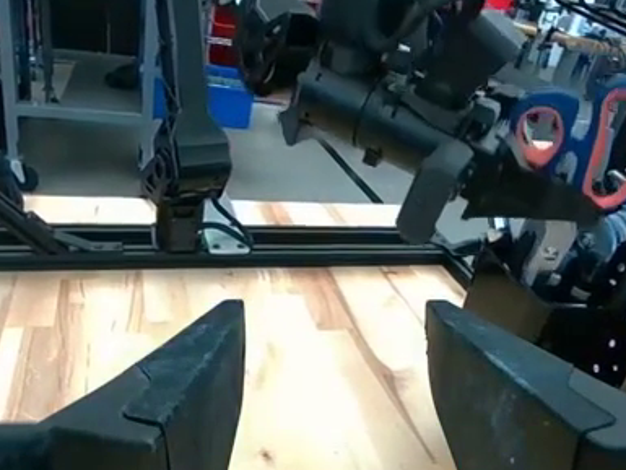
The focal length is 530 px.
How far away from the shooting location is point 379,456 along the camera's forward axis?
0.439 m

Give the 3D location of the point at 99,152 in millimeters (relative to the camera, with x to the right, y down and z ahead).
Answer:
(-1098, -427, 2629)

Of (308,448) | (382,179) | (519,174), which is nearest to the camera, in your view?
(519,174)

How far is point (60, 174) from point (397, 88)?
2.338 meters

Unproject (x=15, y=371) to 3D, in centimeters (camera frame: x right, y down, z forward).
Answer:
(-25.6, 11.8, 43.6)

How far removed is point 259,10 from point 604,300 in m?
0.323

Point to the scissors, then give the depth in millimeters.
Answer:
(581, 137), 328 millimeters

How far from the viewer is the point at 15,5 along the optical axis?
2.080 meters

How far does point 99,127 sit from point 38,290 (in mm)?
2651

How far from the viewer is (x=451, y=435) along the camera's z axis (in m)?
0.092

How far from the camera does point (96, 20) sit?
114.74 inches

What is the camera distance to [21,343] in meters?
0.466

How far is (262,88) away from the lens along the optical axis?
390 millimetres

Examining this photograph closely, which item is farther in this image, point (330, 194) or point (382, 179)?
point (382, 179)

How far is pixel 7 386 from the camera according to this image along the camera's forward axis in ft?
1.389

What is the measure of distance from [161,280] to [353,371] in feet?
0.785

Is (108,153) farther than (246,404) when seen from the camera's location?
Yes

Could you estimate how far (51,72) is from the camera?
2522 millimetres
